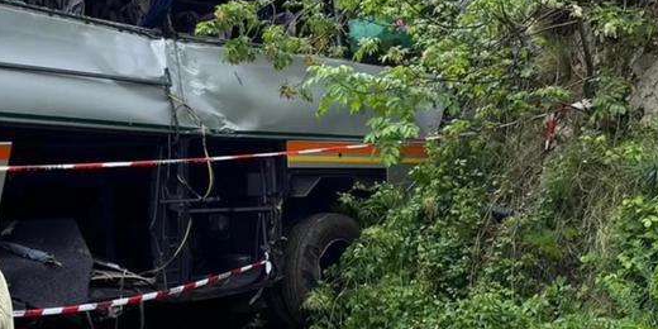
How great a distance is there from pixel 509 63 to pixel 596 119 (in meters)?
0.85

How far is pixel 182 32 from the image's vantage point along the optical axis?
624 cm

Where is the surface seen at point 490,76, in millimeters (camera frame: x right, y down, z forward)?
(1218, -665, 6123)

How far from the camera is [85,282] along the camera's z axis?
15.9ft

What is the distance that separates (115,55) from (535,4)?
2889 millimetres

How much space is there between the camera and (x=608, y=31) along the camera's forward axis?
5004 millimetres

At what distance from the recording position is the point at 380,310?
229 inches

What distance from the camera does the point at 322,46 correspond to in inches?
248

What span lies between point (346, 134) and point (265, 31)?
132 cm

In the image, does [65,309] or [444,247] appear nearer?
[65,309]

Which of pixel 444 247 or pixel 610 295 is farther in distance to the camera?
pixel 444 247

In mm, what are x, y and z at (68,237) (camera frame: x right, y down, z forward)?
(-1681, 470, 5085)

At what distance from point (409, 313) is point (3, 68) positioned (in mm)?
3097

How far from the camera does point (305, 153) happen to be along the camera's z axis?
6293 millimetres

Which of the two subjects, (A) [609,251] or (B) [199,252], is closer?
(A) [609,251]

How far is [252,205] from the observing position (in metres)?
6.15

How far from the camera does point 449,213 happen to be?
6283mm

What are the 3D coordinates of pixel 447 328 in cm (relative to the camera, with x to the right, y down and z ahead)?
(76, 105, 515)

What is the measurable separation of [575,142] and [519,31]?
0.94 meters

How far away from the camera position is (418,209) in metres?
6.39

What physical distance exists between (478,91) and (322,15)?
132 centimetres
